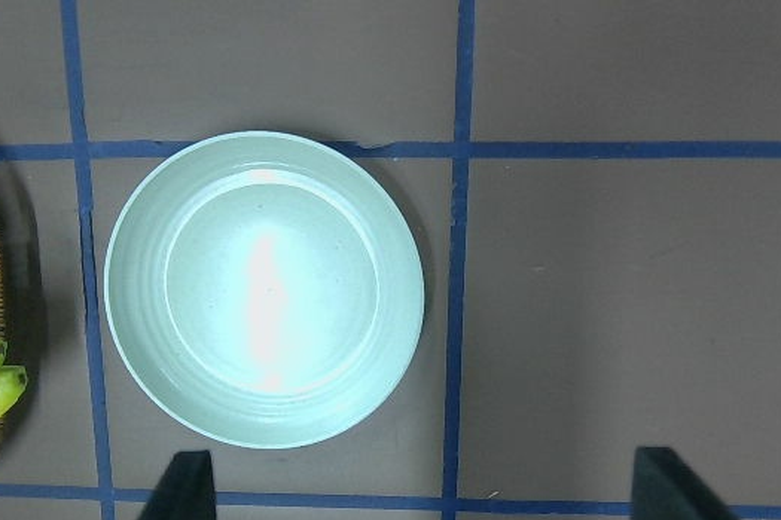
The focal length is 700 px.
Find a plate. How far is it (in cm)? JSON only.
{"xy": [262, 275], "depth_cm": 43.8}
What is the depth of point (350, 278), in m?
0.43
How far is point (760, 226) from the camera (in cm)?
42.0
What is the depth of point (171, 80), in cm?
42.3
